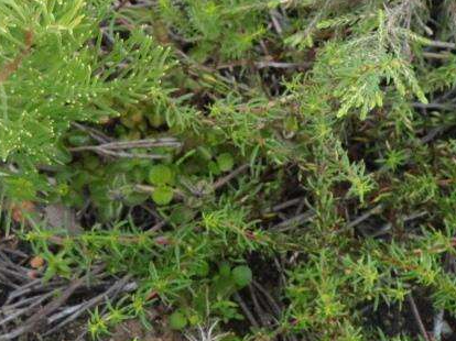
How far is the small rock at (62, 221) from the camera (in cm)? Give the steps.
Endpoints: (44, 219), (76, 219)
Physical size ≈ 8.9 cm
Size in pixels = 76 - 44 = 32 px
Focal length ≈ 1100 px
Depth = focal length × physical size / size in pixels = 1100 × 8.9 / 32 = 305.9 cm
